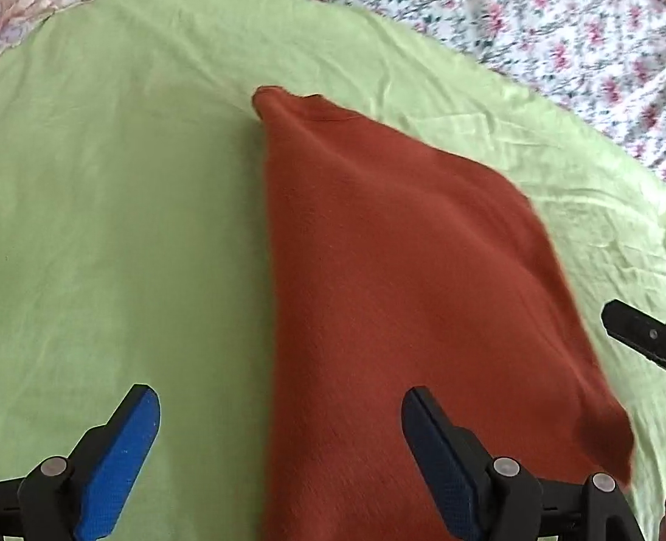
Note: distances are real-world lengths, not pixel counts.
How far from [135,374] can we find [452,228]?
0.199 meters

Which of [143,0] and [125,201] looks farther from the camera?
[143,0]

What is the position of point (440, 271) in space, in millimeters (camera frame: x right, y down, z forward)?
(58, 0, 198)

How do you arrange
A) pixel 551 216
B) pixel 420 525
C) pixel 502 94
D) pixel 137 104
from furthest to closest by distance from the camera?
pixel 502 94 > pixel 551 216 > pixel 137 104 > pixel 420 525

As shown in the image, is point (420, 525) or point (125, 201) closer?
point (420, 525)

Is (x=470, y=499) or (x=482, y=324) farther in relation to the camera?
(x=482, y=324)

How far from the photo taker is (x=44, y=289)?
0.152 metres

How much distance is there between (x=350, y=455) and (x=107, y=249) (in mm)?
164

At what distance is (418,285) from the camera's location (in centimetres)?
18.4

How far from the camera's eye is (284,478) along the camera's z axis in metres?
0.125

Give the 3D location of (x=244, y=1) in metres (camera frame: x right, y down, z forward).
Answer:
(-0.100, -0.350, 0.385)

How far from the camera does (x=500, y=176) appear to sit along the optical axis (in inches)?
11.79

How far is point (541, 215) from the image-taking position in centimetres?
38.5

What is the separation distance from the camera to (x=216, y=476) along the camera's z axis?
137 millimetres

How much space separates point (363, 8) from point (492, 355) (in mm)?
493

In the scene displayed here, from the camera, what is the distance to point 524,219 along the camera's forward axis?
0.903 feet

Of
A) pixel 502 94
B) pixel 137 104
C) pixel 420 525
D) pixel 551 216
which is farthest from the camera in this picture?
pixel 502 94

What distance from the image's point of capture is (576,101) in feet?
1.730

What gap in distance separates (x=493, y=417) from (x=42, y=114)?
38.1 centimetres

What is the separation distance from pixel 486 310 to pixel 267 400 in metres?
0.128

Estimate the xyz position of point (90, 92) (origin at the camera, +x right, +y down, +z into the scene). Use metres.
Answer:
(-0.205, -0.162, 0.252)

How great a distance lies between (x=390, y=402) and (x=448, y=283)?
7.8cm

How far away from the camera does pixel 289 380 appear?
5.53 inches
